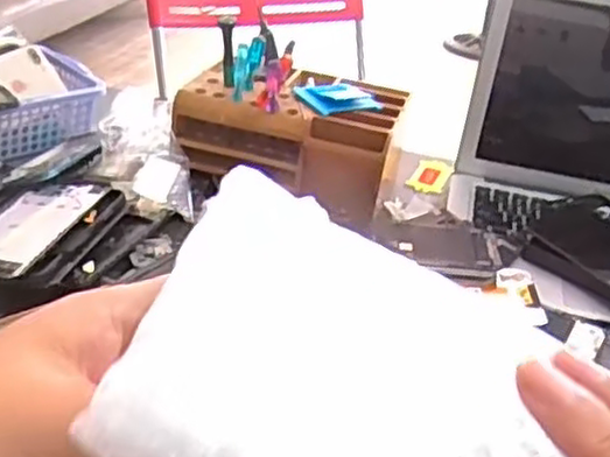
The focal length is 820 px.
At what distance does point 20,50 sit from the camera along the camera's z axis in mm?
841

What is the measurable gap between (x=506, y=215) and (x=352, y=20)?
915 mm

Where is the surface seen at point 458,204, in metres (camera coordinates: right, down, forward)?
(0.155, -0.024, 0.829)

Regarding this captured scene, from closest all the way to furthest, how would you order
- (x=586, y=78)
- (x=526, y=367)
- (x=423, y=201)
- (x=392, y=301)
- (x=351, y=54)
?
(x=526, y=367) → (x=392, y=301) → (x=423, y=201) → (x=586, y=78) → (x=351, y=54)

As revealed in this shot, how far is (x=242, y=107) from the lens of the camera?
0.76 meters

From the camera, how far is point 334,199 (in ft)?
2.51

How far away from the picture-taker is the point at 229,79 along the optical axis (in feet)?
2.56

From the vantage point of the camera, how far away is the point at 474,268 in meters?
0.71

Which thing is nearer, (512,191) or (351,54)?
(512,191)

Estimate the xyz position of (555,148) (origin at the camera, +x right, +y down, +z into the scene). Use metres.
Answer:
(0.308, -0.098, 1.019)

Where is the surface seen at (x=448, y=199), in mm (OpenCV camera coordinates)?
(147, -29, 843)

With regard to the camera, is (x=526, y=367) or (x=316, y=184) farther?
(x=316, y=184)

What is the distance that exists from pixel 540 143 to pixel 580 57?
364 mm

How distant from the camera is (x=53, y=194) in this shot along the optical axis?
27.09 inches

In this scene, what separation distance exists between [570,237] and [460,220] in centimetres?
10.5

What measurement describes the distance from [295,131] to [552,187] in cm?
29.4

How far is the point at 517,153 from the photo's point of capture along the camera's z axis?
1012mm

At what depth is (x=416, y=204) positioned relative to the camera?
2.734 feet

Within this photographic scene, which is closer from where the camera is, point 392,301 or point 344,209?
point 392,301

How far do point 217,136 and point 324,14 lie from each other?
923 mm

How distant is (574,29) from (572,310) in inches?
29.30

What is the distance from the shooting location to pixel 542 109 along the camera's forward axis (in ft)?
4.01

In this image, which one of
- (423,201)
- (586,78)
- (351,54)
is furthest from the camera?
(351,54)
